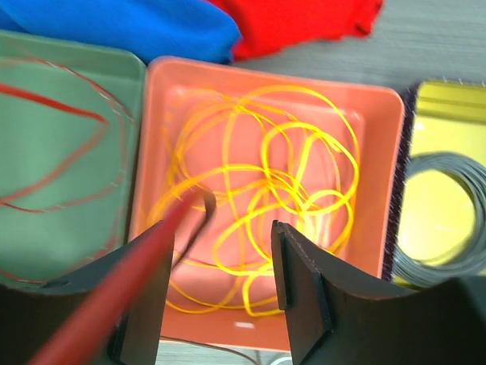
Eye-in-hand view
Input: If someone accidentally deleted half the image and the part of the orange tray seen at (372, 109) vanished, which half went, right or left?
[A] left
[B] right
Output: B
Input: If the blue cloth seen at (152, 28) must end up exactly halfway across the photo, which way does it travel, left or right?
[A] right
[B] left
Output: A
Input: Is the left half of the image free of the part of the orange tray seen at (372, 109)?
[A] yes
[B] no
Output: A
